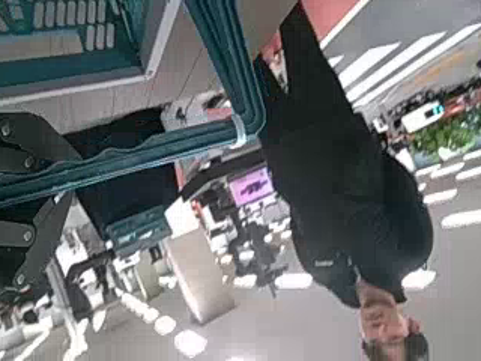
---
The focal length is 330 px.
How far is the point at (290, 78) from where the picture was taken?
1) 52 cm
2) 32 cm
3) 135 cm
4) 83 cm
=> 3) 135 cm
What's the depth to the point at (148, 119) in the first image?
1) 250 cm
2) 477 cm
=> 1) 250 cm
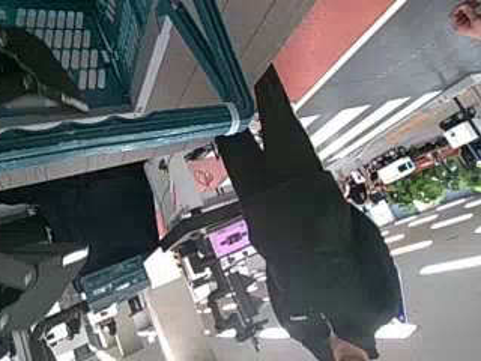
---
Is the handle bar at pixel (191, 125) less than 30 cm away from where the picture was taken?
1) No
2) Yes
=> 2) Yes
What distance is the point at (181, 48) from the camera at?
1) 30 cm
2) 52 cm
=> 2) 52 cm
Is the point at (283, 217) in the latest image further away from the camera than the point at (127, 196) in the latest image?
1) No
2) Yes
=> 1) No
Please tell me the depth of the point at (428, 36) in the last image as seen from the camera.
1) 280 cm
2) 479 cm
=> 1) 280 cm
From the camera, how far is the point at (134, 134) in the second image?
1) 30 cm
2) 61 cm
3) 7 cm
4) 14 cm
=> 4) 14 cm
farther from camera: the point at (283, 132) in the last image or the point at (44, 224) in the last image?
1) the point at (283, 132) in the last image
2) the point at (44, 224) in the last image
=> 2) the point at (44, 224) in the last image
